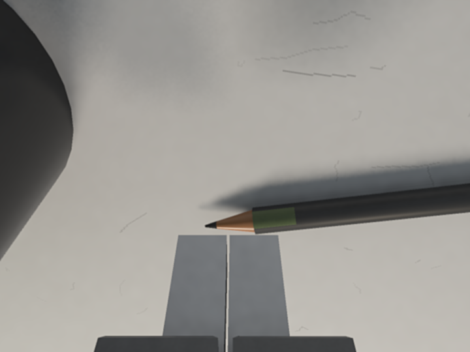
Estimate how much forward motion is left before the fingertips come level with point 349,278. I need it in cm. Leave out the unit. 3
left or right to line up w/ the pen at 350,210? right
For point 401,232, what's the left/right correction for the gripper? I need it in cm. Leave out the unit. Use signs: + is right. +6
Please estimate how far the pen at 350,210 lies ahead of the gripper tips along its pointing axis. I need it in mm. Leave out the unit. 24
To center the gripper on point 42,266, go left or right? left
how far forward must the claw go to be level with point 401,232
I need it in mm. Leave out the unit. 30
